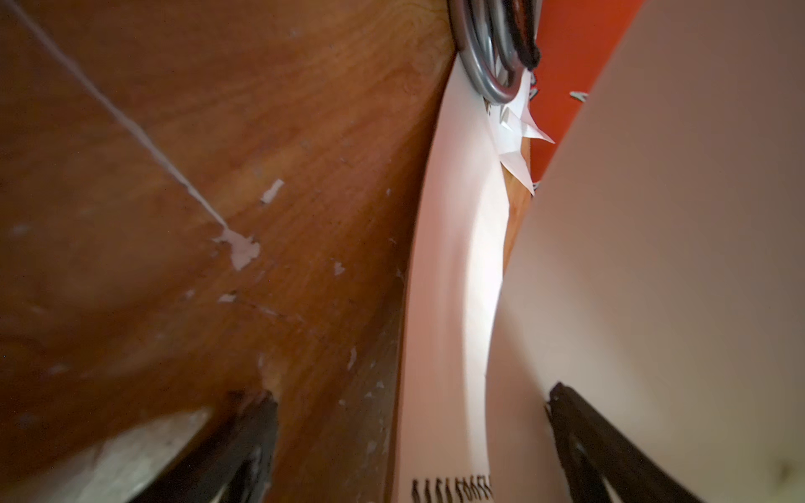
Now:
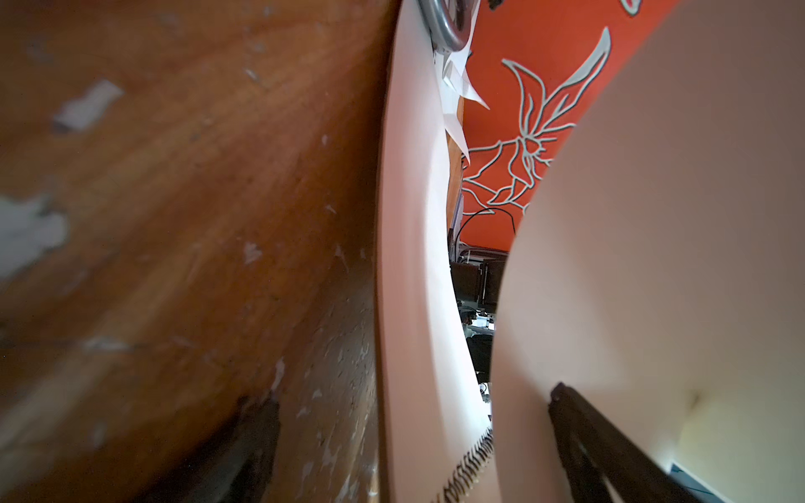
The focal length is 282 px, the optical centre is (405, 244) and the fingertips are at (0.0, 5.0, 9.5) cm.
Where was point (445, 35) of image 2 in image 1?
[492, 93]
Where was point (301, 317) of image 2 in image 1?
[370, 319]
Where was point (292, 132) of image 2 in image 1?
[365, 190]
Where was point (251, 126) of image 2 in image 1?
[341, 190]
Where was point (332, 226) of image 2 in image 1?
[393, 254]
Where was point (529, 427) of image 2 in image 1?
[527, 426]
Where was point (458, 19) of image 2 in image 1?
[509, 77]
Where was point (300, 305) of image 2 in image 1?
[368, 310]
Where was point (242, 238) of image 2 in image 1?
[333, 259]
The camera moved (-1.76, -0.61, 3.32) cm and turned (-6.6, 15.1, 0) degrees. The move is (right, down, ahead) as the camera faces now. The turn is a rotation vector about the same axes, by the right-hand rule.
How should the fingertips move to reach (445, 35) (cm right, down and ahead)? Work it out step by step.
Same point in image 1: (492, 93)
Lens distortion: small
Without the rotation = (492, 93) rotated by (6.6, -15.1, 0) degrees = (418, 57)
Parallax in x = 418 − 445 = -27 px
Pixels from centre = 418 − 405 = 13 px
Depth = (focal length × move right − pixels from centre × move ahead) / parallax = (282 × (-1.76) − 13 × 3.32) / (-27) = (-496.32 − 43.16) / (-27) = -539.48 / (-27) = 20.0 cm
Right of the camera ≈ 2.9 cm
Down from the camera ≈ -13.9 cm
Offset = (right, down, depth) − fingertips = (2.9, -13.9, 20.0) − (0.0, 5.0, 9.5) = (2.9, -18.9, 10.5) cm
Would closing now pinch that exact spot? no
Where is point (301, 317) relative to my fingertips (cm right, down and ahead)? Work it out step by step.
Same point in image 1: (370, 319)
Lens distortion: small
Without the rotation = (370, 319) rotated by (6.6, -15.1, 0) degrees = (292, 289)
Parallax in y = 289 − 317 = -28 px
Pixels from centre = 289 − 244 = 45 px
Depth = (focal length × move down − pixels from centre × move ahead) / parallax = (282 × (-0.61) − 45 × 3.32) / (-28) = (-172.02 − 149.4) / (-28) = -321.42 / (-28) = 11.5 cm
Right of the camera ≈ -4.2 cm
Down from the camera ≈ 2.8 cm
Offset = (right, down, depth) − fingertips = (-4.2, 2.8, 11.5) − (0.0, 5.0, 9.5) = (-4.2, -2.2, 2.0) cm
Would closing now pinch that exact spot? no
